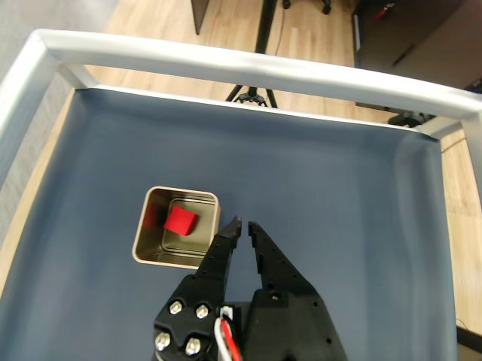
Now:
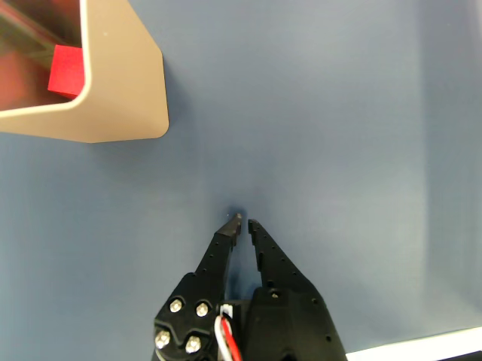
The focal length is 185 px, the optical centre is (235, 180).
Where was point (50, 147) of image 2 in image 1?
[145, 267]
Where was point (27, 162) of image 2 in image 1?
[128, 273]
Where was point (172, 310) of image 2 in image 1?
on the gripper
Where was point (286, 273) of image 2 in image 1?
on the gripper
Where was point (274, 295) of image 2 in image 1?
on the gripper
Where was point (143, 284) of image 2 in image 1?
out of view
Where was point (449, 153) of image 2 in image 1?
[385, 319]
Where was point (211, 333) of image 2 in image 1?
on the gripper
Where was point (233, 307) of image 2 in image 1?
on the gripper
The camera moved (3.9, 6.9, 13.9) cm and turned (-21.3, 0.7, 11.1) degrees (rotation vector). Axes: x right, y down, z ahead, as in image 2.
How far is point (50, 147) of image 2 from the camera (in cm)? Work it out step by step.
Match in image 1: (145, 267)
Lens distortion: small
Corrected for the turn = (145, 267) rotated by (21.3, -0.7, -11.1) degrees = (162, 207)
Shift in x = 162 - 50 = 112 px
Pixels from centre = 162 - 235 = -73 px
Depth = (focal length * move right - pixels from centre * move ahead) / shift = (185 * 3.9 - (-73) * 13.9) / 112 = (721.5 - (-1014.7)) / 112 = 1736.2 / 112 = 15.5 cm
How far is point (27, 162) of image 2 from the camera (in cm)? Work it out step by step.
Match in image 1: (128, 273)
Lens distortion: small
Corrected for the turn = (128, 273) rotated by (21.3, -0.7, -11.1) degrees = (149, 214)
Shift in x = 149 - 27 = 122 px
Pixels from centre = 149 - 235 = -86 px
Depth = (focal length * move right - pixels from centre * move ahead) / shift = (185 * 3.9 - (-86) * 13.9) / 122 = (721.5 - (-1195.4)) / 122 = 1916.9 / 122 = 15.7 cm
